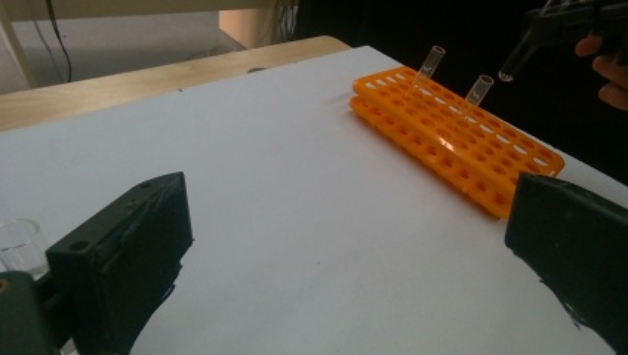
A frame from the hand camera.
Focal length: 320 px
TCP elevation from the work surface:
149 mm
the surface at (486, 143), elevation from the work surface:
49 mm
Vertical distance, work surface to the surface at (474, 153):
46 mm
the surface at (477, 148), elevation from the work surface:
48 mm
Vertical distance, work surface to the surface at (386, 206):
0 mm
